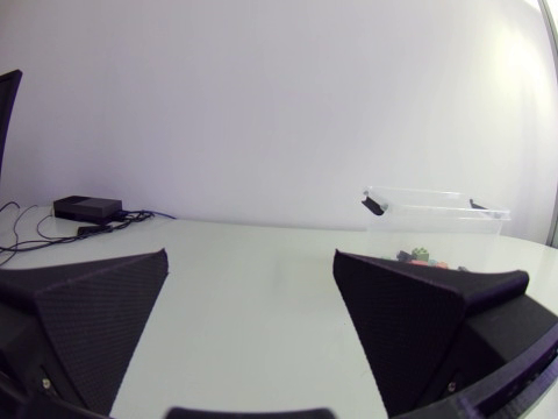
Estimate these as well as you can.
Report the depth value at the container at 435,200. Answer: 52.5 cm
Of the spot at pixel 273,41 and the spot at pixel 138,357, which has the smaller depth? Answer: the spot at pixel 138,357
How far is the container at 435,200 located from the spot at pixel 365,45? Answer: 51.5 cm
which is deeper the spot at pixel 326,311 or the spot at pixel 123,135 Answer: the spot at pixel 123,135
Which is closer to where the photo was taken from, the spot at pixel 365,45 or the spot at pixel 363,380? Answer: the spot at pixel 363,380
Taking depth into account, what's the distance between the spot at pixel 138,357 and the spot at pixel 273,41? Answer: 82.6 cm
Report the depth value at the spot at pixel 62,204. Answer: 65.3 cm
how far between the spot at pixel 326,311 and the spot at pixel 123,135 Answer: 80.3 cm
